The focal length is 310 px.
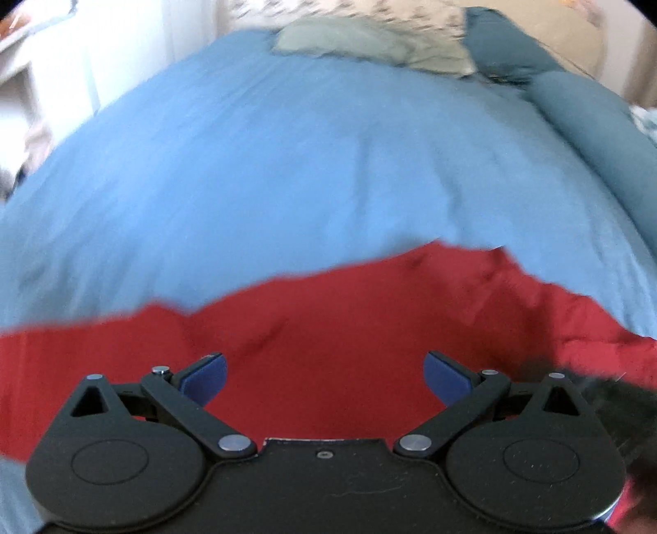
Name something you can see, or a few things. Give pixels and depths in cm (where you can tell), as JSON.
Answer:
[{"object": "pale patterned cloth", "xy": [369, 12]}, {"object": "rolled dark teal blanket", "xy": [595, 123]}, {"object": "blue bed cover", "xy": [267, 164], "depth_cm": 33.1}, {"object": "grey-green pillow", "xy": [349, 41], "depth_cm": 68.8}, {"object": "red garment", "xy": [328, 328], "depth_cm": 21.5}]

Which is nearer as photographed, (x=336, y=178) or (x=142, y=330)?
(x=142, y=330)

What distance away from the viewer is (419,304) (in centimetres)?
23.0

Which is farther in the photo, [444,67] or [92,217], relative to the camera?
[444,67]

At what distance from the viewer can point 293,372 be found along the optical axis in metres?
0.194

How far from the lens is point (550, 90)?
586 mm

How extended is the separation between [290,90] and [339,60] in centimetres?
32.5

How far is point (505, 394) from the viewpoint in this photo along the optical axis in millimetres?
82

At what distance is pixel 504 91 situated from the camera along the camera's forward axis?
2.329ft

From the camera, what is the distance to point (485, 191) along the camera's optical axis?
34.9cm

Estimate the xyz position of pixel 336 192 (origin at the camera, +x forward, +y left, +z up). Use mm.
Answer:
(309, -6, 100)

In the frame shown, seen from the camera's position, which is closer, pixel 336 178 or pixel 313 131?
pixel 336 178

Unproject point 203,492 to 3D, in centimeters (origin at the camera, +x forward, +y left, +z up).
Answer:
(4.5, 2.4, -3.9)

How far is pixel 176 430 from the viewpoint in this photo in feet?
0.200

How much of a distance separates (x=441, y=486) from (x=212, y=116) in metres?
0.518

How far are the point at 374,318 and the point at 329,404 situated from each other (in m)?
0.072

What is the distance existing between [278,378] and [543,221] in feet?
1.246

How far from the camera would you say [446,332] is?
218mm
